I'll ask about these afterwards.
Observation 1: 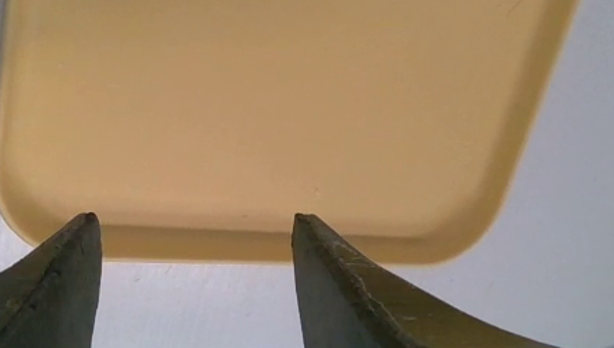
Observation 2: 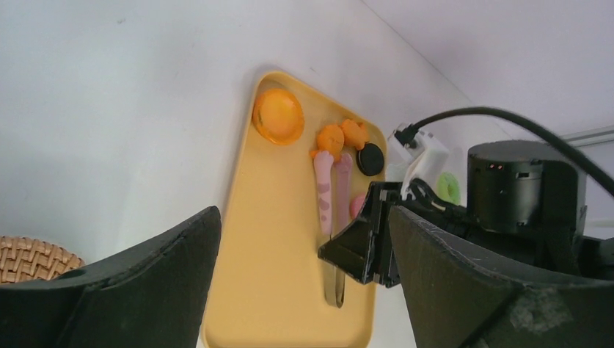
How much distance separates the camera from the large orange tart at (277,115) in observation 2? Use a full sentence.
The photo places the large orange tart at (277,115) in observation 2 at a depth of 35.1 cm.

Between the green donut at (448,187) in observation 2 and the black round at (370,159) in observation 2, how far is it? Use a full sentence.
The 3D distance between the black round at (370,159) in observation 2 and the green donut at (448,187) in observation 2 comes to 17.0 cm.

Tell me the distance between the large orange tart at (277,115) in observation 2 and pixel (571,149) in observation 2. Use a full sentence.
The Euclidean distance from the large orange tart at (277,115) in observation 2 to pixel (571,149) in observation 2 measures 25.7 cm.

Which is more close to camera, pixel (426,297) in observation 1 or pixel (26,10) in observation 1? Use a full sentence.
Looking at pixel (426,297) in observation 1 and pixel (26,10) in observation 1, what sits nearer the lens is pixel (426,297) in observation 1.

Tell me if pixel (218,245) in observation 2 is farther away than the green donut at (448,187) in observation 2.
no

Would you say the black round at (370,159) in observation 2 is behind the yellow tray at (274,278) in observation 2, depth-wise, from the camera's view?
yes

